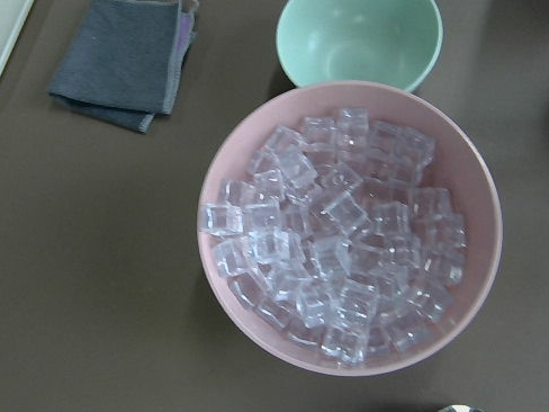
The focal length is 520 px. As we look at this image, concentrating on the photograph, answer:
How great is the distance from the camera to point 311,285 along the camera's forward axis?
0.372m

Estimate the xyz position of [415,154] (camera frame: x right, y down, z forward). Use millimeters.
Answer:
(105, -38, 389)

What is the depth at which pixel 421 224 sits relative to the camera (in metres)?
0.388

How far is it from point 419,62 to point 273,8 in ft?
0.535

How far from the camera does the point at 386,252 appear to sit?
0.385m

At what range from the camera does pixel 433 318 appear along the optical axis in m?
0.345

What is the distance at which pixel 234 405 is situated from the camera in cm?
42.0

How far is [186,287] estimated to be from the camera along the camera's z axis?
45.1 centimetres

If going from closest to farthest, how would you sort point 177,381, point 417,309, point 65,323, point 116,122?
point 417,309, point 177,381, point 65,323, point 116,122

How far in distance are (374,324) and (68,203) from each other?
307 millimetres

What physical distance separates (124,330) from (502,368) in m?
0.305

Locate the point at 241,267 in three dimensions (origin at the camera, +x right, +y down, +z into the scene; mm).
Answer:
(-24, 43, 371)

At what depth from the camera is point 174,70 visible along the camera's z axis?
1.634ft

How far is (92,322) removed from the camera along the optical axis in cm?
45.7

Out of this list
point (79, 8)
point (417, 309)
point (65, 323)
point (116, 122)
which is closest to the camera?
point (417, 309)

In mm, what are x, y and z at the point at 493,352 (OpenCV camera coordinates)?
(165, 111, 401)

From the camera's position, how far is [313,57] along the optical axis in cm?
47.2

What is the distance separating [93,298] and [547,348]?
0.371 m

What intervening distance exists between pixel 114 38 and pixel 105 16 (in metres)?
0.029

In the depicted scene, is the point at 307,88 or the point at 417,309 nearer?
the point at 417,309

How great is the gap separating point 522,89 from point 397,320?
0.792 feet

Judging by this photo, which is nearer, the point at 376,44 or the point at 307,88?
the point at 307,88

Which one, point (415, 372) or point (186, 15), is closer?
point (415, 372)
